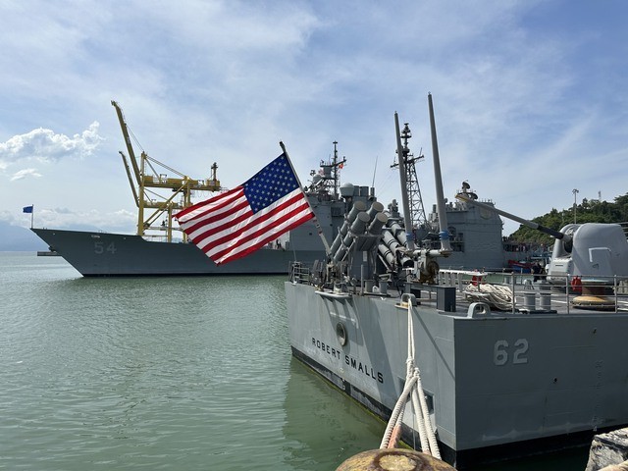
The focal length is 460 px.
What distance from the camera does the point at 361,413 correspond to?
8.38m

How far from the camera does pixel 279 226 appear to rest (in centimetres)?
925

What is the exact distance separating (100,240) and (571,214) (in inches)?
2472

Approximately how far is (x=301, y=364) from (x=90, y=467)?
6.12 metres

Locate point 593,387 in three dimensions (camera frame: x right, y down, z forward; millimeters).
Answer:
(3753, 2038, 6238)

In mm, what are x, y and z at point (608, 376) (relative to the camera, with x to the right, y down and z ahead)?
(4007, 1913, 6305)

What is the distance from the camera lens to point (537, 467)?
6027mm

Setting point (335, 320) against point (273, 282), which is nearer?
point (335, 320)

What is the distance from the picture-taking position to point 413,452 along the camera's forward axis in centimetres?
266

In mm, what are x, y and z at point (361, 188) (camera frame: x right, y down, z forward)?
(4295, -4206, 41875)

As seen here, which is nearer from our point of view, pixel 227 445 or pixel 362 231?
pixel 227 445

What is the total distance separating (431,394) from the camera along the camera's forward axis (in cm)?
620

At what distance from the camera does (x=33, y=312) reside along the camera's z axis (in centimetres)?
2180

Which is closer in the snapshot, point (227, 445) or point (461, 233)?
point (227, 445)

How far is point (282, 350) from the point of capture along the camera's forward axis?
13.7m

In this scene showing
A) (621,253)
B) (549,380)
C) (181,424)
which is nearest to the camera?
(549,380)

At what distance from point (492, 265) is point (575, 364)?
47759 millimetres

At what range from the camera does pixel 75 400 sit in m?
9.20

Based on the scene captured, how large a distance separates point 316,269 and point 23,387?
23.0 feet

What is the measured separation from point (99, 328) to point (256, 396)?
34.2ft

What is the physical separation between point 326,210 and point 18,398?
3948cm

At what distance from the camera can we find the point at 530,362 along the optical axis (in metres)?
5.95

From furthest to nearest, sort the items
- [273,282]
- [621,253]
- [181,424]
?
1. [273,282]
2. [621,253]
3. [181,424]
